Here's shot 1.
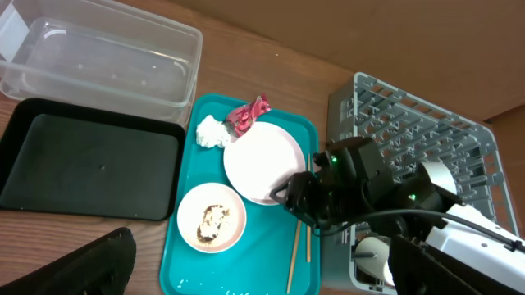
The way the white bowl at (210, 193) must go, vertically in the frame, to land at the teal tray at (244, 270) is down.
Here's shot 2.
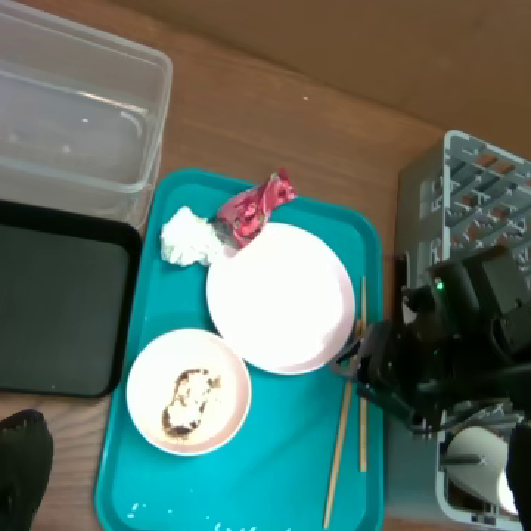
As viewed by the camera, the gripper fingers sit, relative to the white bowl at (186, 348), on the right.
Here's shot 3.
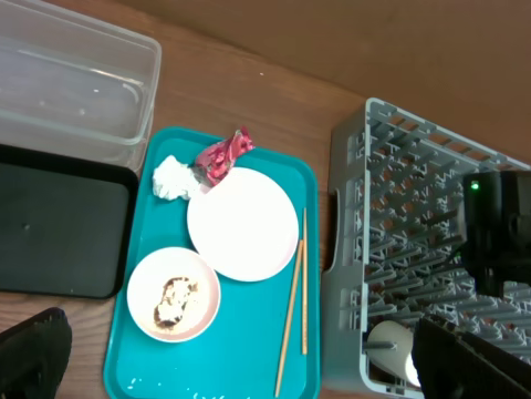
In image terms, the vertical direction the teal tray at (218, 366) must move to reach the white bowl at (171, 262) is up.
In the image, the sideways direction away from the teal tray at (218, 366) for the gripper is right.
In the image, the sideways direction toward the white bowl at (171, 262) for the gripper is left.
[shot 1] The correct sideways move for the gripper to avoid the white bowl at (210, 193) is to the right.
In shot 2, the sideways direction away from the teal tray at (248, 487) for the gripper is right.
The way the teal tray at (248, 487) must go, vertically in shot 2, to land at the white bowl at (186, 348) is up.
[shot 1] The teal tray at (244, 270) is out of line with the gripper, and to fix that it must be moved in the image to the right.
